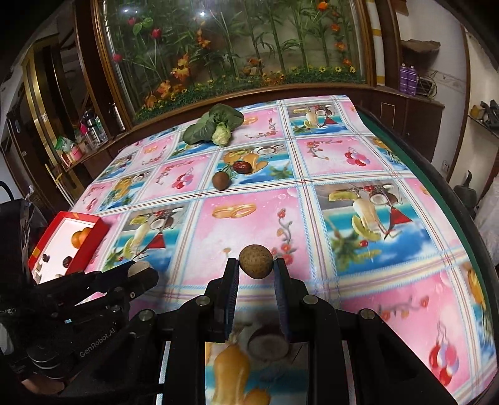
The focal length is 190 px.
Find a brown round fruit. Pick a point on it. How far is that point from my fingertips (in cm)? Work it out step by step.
Where the fingertips would meet: at (255, 266), depth ≈ 12.9 cm
Brown round fruit: at (256, 261), depth ≈ 11.5 cm
Forward = object depth - fingertip depth = 11.5 - 12.9 = -1.4 cm
Right of the fingertips ≈ 0.0 cm
Down from the fingertips ≈ -0.7 cm
Total distance = √(forward² + right² + down²) = √((-1.4)² + 0.0² + (-0.7)²) = 1.6 cm
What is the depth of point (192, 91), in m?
1.06
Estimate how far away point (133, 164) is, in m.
0.46
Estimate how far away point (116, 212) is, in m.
0.29
